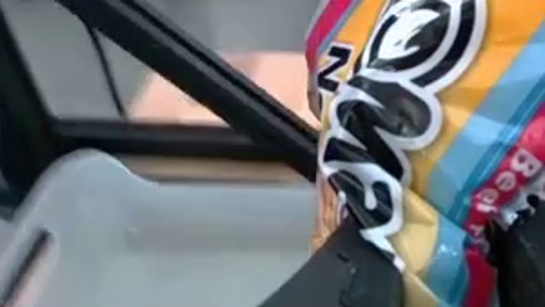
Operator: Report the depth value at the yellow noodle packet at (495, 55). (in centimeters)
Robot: 7.3 centimeters
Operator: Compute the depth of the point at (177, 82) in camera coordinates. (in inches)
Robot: 12.4 inches
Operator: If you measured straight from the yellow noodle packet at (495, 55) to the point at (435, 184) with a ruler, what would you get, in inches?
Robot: 0.7 inches
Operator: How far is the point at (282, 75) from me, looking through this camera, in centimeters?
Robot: 50.5 centimeters
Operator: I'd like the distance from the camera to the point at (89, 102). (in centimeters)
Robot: 47.7 centimeters
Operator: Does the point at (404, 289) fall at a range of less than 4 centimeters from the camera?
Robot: No
